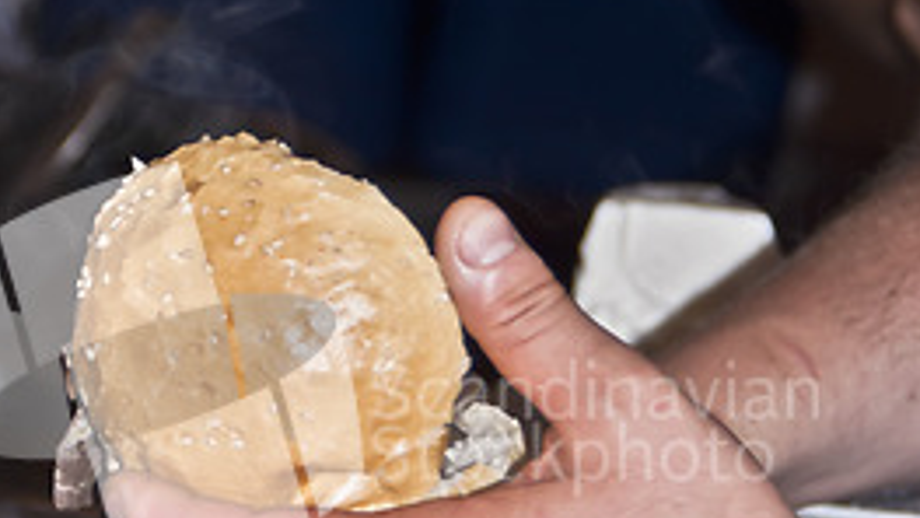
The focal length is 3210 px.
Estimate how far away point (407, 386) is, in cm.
75.6
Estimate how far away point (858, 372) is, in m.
0.973
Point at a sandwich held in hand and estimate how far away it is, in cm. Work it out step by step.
Position in the image: (274, 337)
Endpoints: (92, 239), (505, 467)
Size in pixels = sqrt((505 - 92)^2 + (467 - 239)^2) = 472 px
Real size ≈ 11.0 cm
Distance = focal length * real size / size in pixels = 3210 * 11.0 / 472 = 74.8 cm
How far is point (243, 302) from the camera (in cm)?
73.7
